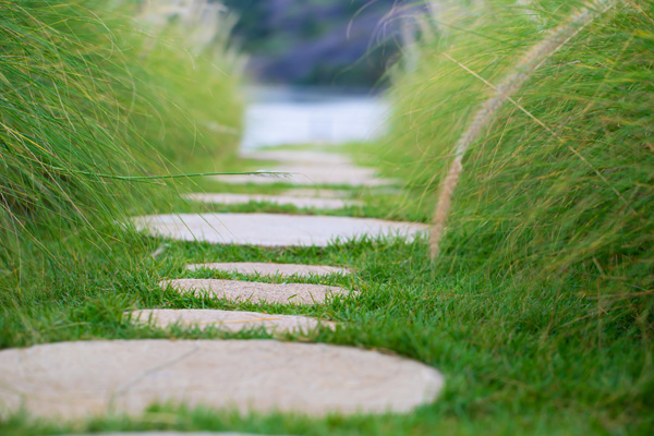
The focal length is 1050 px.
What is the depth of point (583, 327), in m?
2.052
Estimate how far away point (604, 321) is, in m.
2.034
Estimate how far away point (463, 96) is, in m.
2.587
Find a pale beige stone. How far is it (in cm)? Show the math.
Pixel: (271, 229)
Edge pixels: (136, 227), (426, 231)
Span in pixels = sqrt((426 - 136)^2 + (231 - 227)^2) = 290 px
Real span ≈ 79.0 cm
Depth = focal length * real span / span in pixels = 1050 * 79.0 / 290 = 286.0 cm
